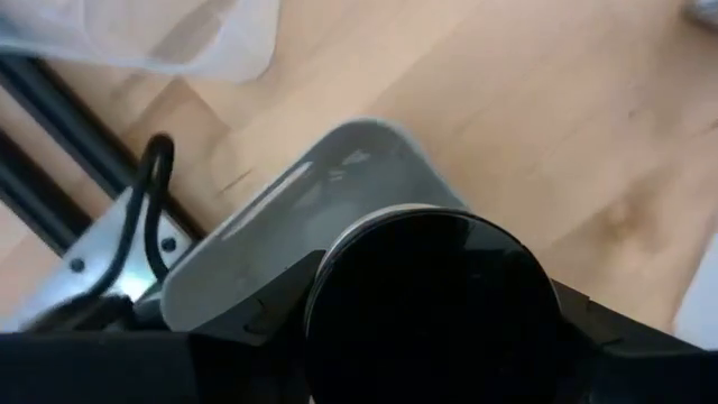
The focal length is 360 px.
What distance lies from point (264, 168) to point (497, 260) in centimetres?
18.8

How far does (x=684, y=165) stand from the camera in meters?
0.220

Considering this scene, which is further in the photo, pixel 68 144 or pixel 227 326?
pixel 68 144

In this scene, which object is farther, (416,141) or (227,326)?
(416,141)

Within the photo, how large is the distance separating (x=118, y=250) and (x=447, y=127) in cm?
20.6

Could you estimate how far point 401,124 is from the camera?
223 mm

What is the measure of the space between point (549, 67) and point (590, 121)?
0.136 feet

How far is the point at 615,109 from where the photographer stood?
0.217 m

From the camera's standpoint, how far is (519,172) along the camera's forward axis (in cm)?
22.5

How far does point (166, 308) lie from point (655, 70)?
31.3 cm

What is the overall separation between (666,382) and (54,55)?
31.2 cm

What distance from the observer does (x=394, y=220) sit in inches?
2.85

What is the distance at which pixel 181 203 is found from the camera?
0.239 m

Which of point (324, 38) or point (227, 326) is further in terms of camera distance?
point (324, 38)

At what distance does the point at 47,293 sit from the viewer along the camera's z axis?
0.729ft

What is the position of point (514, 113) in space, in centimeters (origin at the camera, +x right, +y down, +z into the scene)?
(9.2, -5.6, 22.0)

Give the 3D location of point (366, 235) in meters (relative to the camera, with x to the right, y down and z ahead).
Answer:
(0.001, 0.006, 0.072)

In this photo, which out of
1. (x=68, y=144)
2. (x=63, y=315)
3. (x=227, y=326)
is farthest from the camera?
(x=68, y=144)

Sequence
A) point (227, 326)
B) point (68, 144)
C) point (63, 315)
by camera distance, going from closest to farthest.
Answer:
point (227, 326)
point (63, 315)
point (68, 144)

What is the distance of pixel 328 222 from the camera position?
231 millimetres

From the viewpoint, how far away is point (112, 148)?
0.217 metres

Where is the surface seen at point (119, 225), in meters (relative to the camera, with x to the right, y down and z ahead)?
(-0.145, 0.011, 0.215)

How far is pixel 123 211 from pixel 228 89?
96 millimetres
